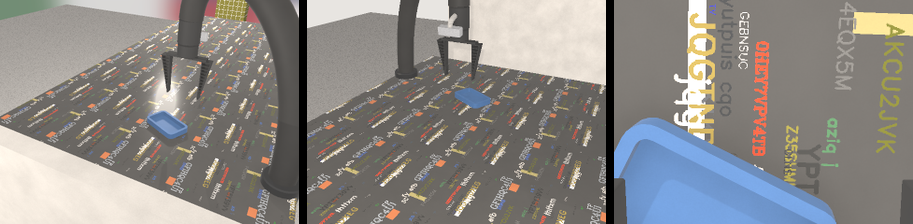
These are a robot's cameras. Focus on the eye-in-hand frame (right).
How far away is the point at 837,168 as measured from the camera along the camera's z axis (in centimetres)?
24.3

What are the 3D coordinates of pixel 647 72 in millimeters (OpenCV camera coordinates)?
(-57, -20, 234)

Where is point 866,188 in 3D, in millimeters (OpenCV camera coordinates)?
(53, 40, 245)

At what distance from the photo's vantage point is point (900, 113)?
238 millimetres

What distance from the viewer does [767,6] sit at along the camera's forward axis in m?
0.228

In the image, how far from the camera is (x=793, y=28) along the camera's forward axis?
0.230m

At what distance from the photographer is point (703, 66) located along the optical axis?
0.767 feet

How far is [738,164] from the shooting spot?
0.232m

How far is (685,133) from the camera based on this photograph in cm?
23.6

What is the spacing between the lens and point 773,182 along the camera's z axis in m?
0.233

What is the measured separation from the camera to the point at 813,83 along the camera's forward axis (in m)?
0.235
